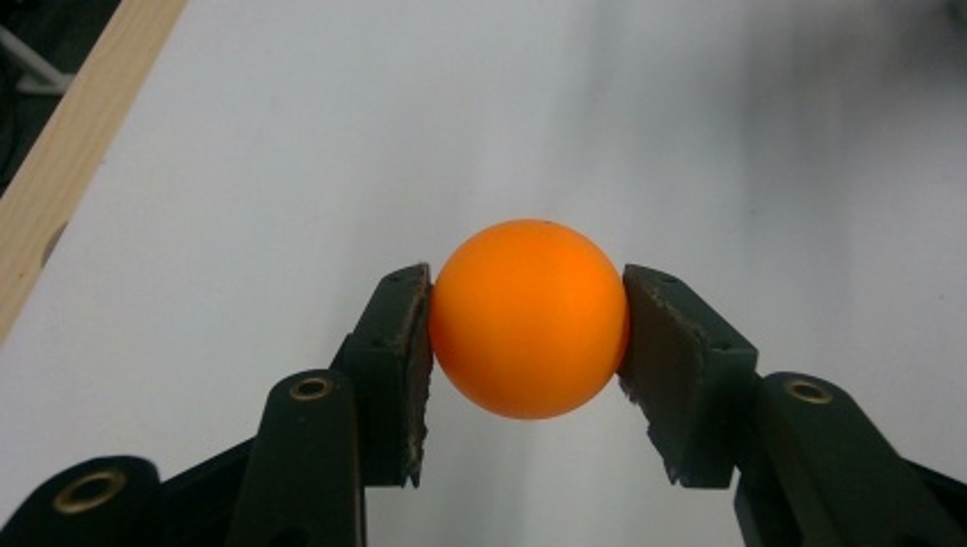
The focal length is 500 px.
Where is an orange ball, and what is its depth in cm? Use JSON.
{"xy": [527, 304], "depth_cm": 7.5}
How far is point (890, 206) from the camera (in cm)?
22.1
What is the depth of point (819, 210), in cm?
22.6
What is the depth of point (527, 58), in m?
0.289
